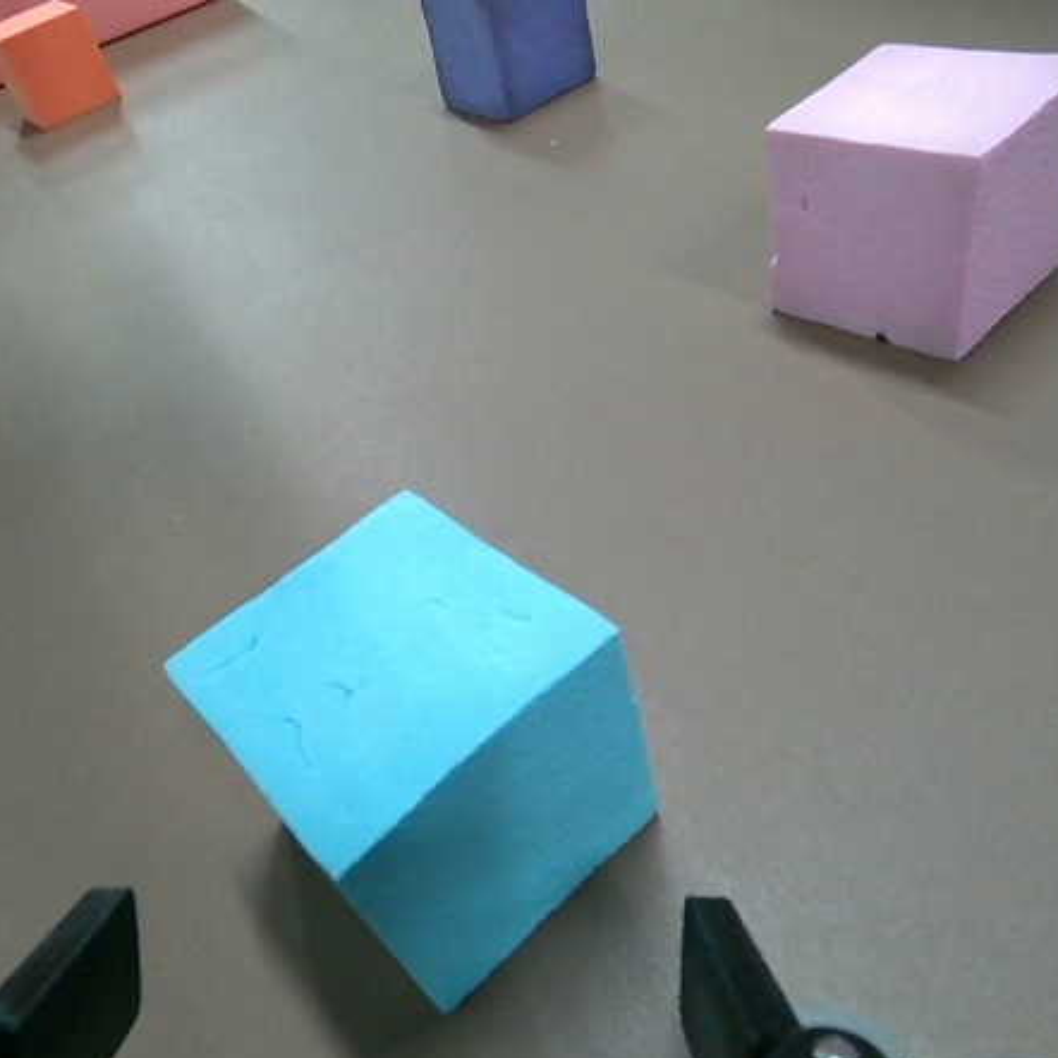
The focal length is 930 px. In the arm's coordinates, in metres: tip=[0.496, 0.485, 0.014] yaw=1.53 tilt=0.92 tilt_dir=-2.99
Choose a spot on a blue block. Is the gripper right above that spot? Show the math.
Blue block: pixel (422, 704)
Spot straight below the gripper: (418, 915)
Offset right in the image ≈ 0.012 m
Offset up in the image ≈ 0.015 m
Image right, in the arm's axes = (cos(yaw), sin(yaw)) = (cos(1.53), sin(1.53)) = (0.041, 0.999)
Image up, in the arm's axes = (-sin(yaw), cos(yaw)) = (-0.999, 0.041)
Move = offset right · image right + offset up · image up = 0.012 · (0.041, 0.999) + 0.015 · (-0.999, 0.041) = (-0.014, 0.013) m
Goal = tip + move = (0.496, 0.485) + (-0.014, 0.013) = (0.482, 0.498) m
Distance to move = √((-0.014)² + 0.013²) = 0.019 m
Lined up (within 0.02 m)? 0.019 < 0.02, so yes
